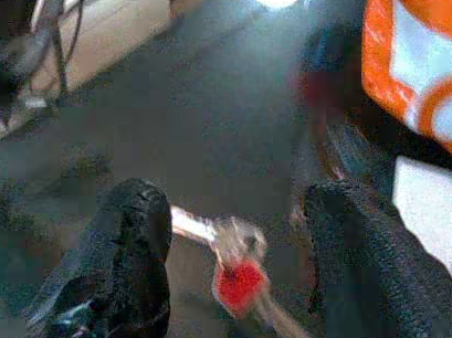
Teleop here, how wide is the red tag at pixel (238,286) so I can set the jaws?

2.1 centimetres.

What's the z-distance of the red tag at pixel (238,286) from the camera?

17.7 centimetres.

